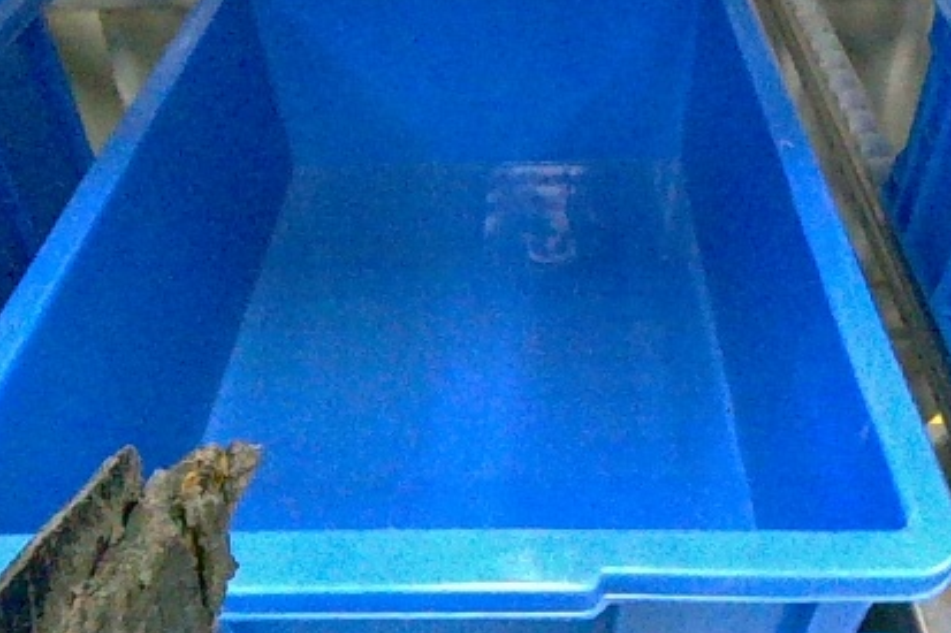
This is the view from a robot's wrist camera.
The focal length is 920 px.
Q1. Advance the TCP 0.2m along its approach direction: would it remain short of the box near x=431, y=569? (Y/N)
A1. N

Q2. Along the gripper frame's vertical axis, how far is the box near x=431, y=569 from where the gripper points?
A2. 0.147m down

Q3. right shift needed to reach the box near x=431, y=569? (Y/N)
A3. N

